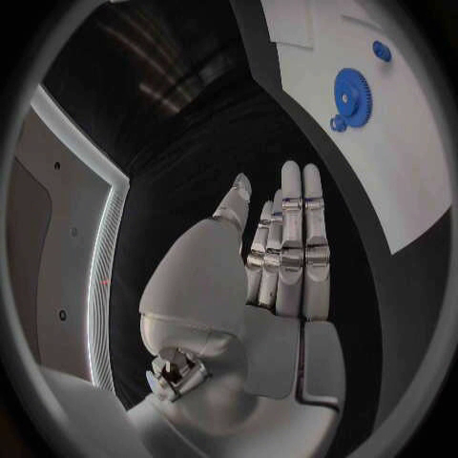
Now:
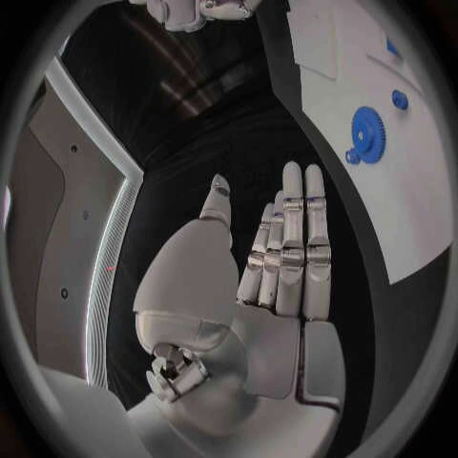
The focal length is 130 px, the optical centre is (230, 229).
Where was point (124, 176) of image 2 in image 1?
[110, 186]
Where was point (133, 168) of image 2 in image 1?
[118, 176]
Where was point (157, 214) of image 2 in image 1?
[146, 218]
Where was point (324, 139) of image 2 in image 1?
[307, 114]
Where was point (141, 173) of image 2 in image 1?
[127, 179]
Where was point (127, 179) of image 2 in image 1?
[113, 188]
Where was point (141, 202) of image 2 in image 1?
[129, 209]
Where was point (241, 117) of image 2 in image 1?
[223, 109]
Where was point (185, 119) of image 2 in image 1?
[166, 118]
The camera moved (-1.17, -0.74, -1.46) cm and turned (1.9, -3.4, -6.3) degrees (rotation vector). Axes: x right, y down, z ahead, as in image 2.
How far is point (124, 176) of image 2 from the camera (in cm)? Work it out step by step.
Match in image 1: (110, 186)
Lens distortion: too large to triangulate
Estimated depth ≈ 147.8 cm
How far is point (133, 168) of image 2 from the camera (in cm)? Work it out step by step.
Match in image 1: (118, 176)
Lens distortion: too large to triangulate
Estimated depth ≈ 151.2 cm
